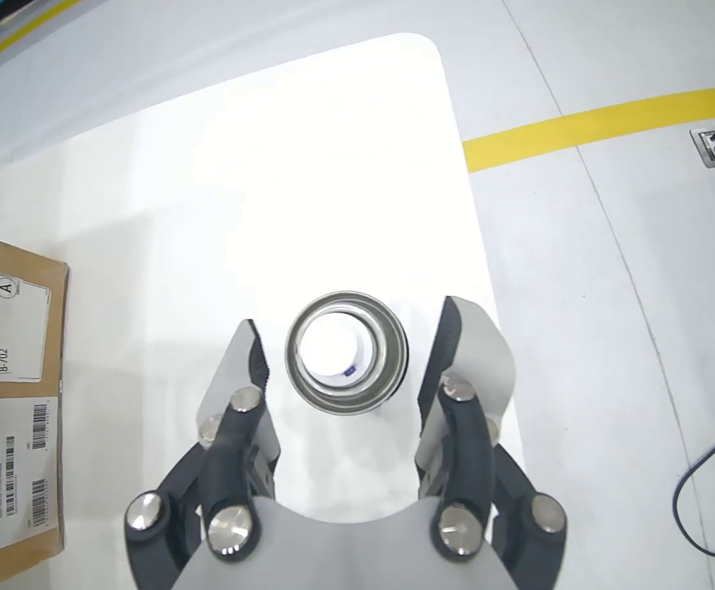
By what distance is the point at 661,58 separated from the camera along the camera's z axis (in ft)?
2.802

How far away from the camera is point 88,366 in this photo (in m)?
0.237

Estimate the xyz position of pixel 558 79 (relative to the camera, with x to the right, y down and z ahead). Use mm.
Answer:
(591, -633, 892)

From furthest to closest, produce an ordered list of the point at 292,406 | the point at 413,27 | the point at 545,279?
the point at 413,27 → the point at 545,279 → the point at 292,406

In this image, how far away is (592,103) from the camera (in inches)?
33.55

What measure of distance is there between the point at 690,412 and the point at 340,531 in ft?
3.048

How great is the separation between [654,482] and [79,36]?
256.8 cm

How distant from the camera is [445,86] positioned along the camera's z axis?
23.3 cm

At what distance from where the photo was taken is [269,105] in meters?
0.258

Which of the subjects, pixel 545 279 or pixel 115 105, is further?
pixel 115 105

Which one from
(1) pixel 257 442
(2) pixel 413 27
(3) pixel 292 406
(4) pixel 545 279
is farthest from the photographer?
(2) pixel 413 27

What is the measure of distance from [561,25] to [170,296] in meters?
1.357

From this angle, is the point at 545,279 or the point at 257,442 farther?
the point at 545,279

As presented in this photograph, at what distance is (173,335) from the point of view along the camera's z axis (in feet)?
0.753

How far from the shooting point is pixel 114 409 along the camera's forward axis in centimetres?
22.6

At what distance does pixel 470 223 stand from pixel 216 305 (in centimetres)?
19.0

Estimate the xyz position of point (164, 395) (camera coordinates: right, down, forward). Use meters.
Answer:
(-0.143, 0.076, 0.221)

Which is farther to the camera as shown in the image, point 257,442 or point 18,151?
point 18,151

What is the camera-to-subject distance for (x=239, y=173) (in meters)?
0.249

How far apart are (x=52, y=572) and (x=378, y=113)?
0.437 metres

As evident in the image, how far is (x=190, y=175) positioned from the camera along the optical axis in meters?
0.257

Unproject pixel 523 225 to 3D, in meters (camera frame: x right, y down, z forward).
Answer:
(0.409, -0.163, 0.767)

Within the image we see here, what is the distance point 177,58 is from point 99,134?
124.9 cm
